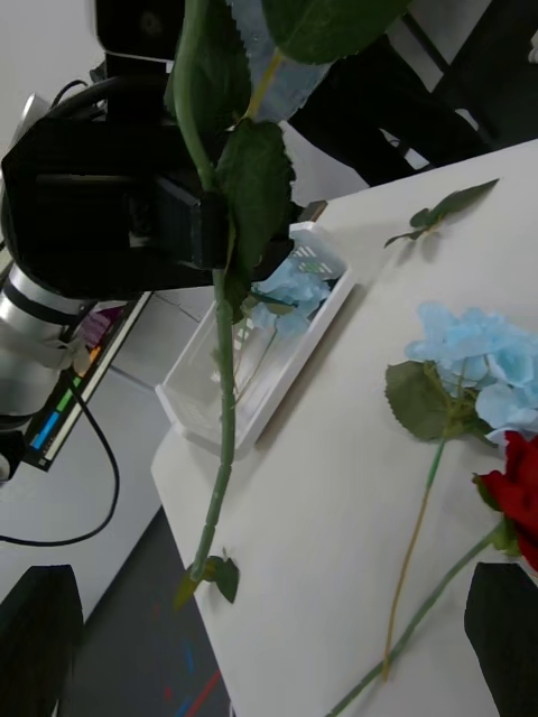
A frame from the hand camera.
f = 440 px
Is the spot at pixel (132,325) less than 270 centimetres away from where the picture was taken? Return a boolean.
true
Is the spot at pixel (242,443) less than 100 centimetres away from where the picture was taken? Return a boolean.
true
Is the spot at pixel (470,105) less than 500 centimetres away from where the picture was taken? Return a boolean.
true
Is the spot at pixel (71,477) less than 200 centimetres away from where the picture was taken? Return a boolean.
false
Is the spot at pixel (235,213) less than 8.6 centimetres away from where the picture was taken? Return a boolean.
false
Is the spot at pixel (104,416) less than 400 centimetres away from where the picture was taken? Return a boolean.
true
